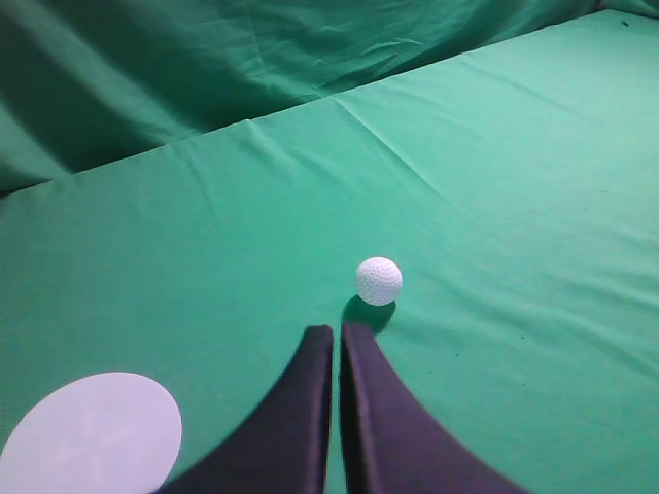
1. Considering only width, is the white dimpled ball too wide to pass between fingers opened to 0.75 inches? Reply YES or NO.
YES
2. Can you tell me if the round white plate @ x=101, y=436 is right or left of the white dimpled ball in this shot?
left
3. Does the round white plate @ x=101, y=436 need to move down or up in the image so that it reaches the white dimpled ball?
up
